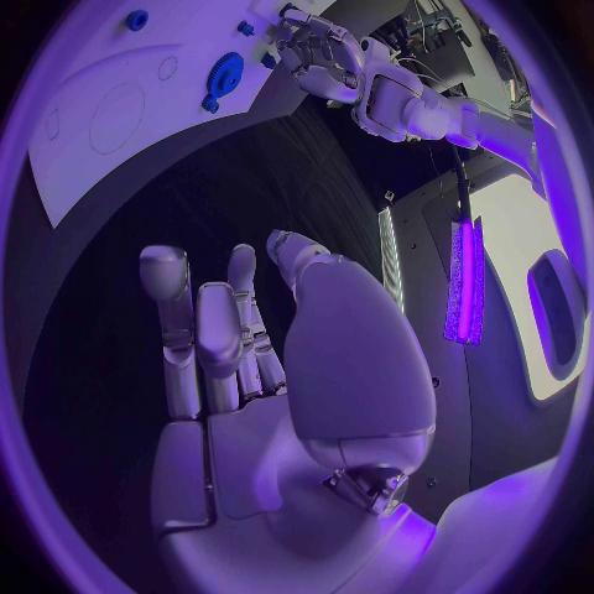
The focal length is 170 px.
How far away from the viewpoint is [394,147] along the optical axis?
186.6 cm

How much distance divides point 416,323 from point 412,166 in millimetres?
2013

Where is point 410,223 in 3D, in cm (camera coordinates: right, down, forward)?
(170.1, -85.2, 197.7)

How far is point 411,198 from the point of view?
2.125 metres

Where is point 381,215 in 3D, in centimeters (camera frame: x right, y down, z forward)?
(159.2, -115.6, 260.0)

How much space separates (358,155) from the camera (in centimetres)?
219.4

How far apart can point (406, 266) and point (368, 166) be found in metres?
1.500

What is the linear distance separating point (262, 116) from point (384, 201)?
114.93 inches

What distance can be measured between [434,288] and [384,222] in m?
1.486

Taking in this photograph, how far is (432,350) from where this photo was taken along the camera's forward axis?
1157 millimetres

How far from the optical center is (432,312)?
1.290 m

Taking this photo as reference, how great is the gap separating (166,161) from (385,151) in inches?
114.72

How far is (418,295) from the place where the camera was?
58.57 inches

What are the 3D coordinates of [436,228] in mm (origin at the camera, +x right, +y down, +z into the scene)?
(1783, -683, 1556)

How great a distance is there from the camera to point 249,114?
0.323 m

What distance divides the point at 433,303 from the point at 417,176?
182.3 centimetres

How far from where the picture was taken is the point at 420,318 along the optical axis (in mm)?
1379

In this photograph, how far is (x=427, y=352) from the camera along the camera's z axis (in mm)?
1189
